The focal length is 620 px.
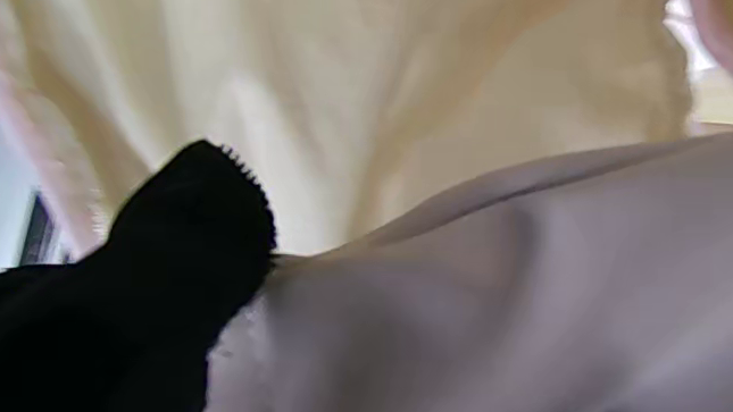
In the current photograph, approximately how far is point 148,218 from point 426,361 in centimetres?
4.3

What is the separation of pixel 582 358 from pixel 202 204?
57mm

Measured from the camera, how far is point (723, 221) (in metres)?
0.085

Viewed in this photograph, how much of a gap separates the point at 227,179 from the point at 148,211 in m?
0.012

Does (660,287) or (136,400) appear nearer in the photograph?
(136,400)

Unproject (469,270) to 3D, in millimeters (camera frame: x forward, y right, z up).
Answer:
(91, 16, -10)

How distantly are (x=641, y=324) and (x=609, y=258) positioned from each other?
0.011m

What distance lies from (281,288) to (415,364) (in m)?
0.023

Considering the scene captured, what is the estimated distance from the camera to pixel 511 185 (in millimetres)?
100

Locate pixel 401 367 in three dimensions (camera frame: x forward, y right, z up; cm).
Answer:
(9.1, 0.5, -2.4)

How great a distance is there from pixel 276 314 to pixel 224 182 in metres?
0.021

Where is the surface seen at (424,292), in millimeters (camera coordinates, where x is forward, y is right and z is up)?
(91, 9, -13)

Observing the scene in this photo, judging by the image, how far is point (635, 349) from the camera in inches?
3.35

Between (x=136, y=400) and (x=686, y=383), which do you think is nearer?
(x=136, y=400)

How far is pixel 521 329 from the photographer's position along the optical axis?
0.287ft

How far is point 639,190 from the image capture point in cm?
9.1

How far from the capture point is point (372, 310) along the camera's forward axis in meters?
0.092

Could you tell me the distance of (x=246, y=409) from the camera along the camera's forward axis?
0.095 metres

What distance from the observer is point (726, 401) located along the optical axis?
83 mm

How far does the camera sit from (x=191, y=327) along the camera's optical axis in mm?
70
